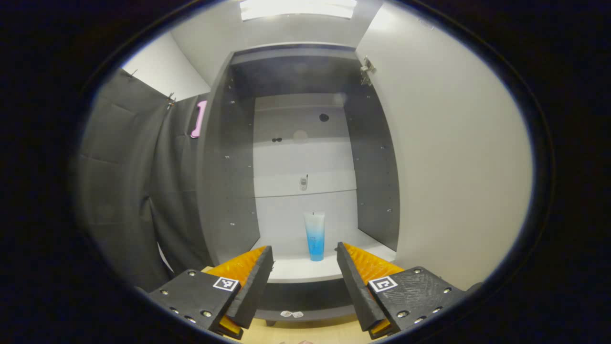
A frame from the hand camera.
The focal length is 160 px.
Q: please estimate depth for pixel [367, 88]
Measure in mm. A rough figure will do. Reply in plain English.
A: The z-distance from the camera to pixel [367, 88] is 352 millimetres.
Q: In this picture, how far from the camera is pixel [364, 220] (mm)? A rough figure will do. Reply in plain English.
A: The camera is separated from pixel [364, 220] by 460 millimetres.
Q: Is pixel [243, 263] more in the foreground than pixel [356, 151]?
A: yep
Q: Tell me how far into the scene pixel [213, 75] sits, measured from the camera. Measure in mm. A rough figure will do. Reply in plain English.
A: Pixel [213, 75] appears at a camera distance of 1761 millimetres.
